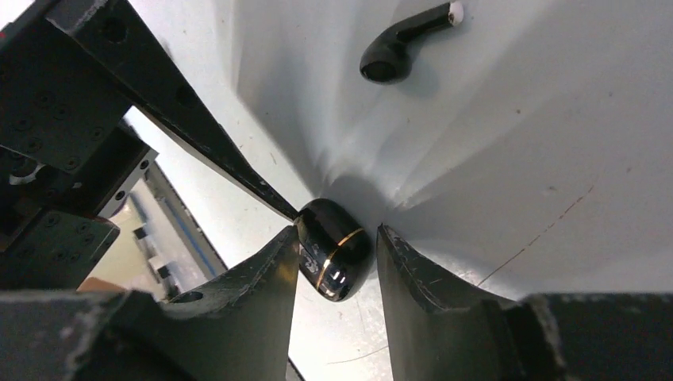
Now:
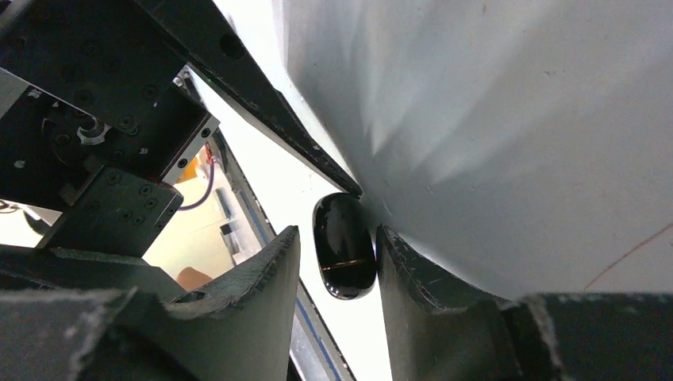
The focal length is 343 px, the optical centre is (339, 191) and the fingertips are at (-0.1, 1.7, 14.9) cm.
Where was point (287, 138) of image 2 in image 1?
[236, 175]
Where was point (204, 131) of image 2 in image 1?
[143, 163]
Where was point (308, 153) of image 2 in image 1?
[255, 188]
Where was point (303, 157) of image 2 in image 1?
[250, 190]
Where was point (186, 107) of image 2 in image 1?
[124, 142]
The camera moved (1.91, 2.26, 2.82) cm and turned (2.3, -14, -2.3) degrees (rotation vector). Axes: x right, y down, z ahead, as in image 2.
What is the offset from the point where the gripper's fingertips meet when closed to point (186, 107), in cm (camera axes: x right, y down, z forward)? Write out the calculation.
Same point in image 1: (124, 142)
Lens distortion: small
With the camera's turn undone = (124, 142) rotated by (-2.3, 14, 2.3) degrees = (229, 155)
Disparity in y = 155 - 107 = 48 px
Pixels from centre = 155 - 191 = -36 px
Depth = (focal length * move down - pixels from centre * move ahead) / disparity = (343 * 2.26 - (-36) * 2.82) / 48 = (775.18 - (-101.52)) / 48 = 876.7 / 48 = 18.3 cm
Right of the camera = (x - centre x) * depth / focal length = (186 - 339) * 18.3 / 343 = -8.2 cm
Down from the camera = (y - centre y) * depth / focal length = (107 - 191) * 18.3 / 343 = -4.5 cm
From the fingertips = (right, down, depth) - fingertips = (-8.2, -4.5, 18.3) - (-0.1, 1.7, 14.9) = (-8.1, -6.2, 3.4) cm
Between the fingers? no
